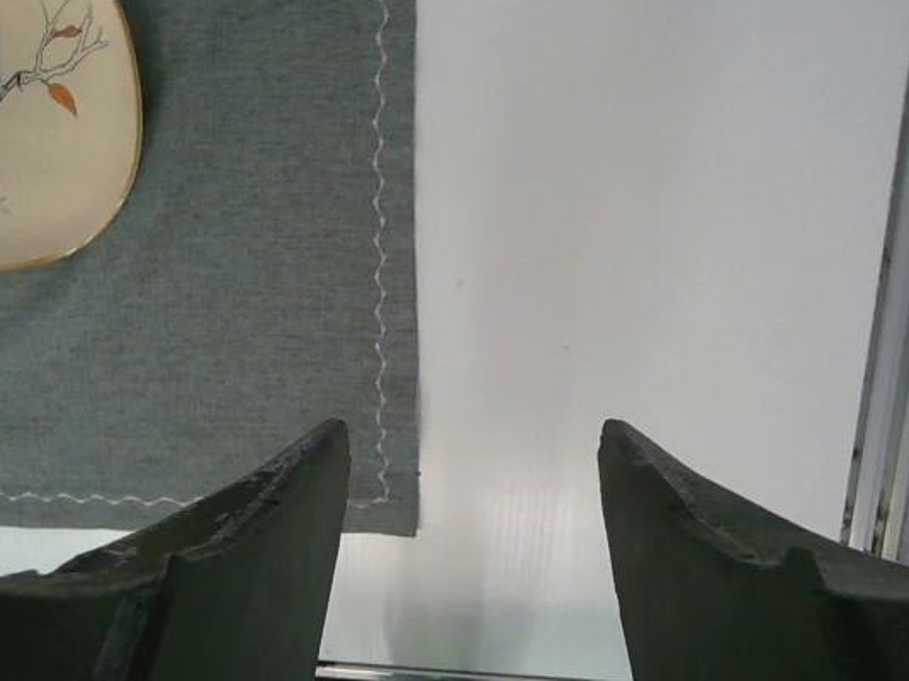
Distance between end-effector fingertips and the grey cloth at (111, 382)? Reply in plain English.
roughly 34.7 centimeters
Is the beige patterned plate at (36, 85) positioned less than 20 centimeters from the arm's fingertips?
no
